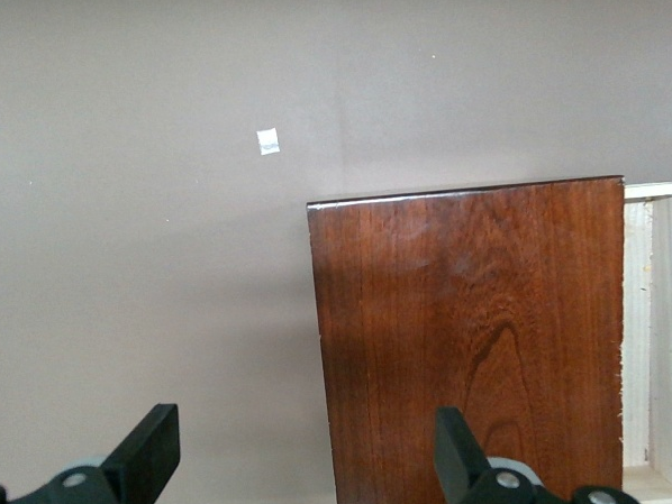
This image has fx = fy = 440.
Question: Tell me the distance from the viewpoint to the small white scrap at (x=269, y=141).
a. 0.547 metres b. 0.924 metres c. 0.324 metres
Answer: a

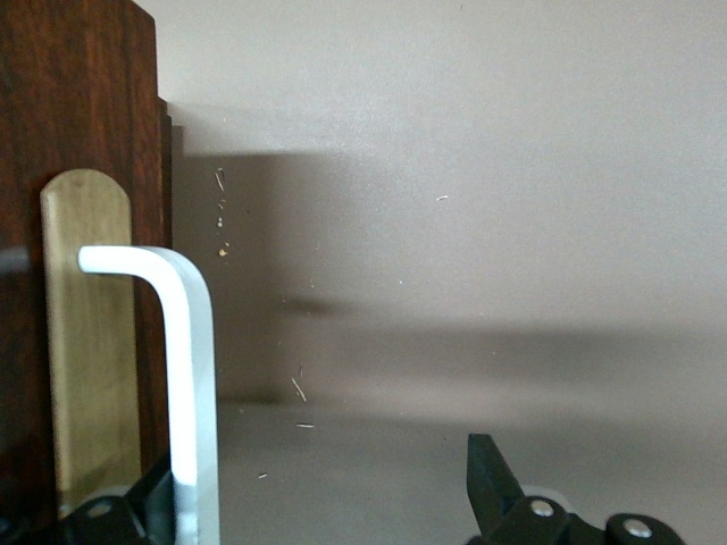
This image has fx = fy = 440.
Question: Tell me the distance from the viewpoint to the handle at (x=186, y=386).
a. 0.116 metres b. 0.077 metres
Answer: a

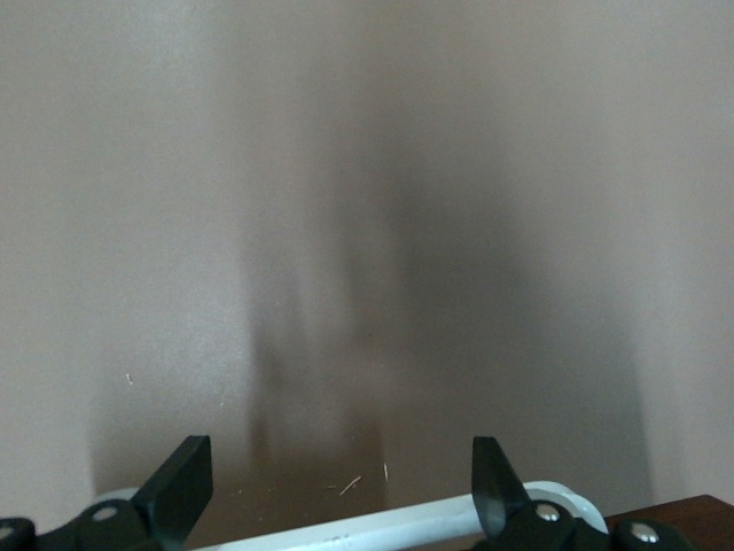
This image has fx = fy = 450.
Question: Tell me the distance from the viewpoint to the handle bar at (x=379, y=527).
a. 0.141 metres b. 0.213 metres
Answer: a

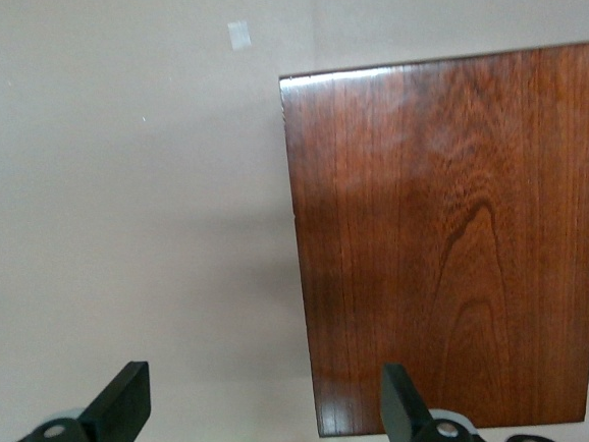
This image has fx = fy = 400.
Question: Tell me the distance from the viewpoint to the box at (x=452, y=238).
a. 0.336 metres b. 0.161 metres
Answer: a

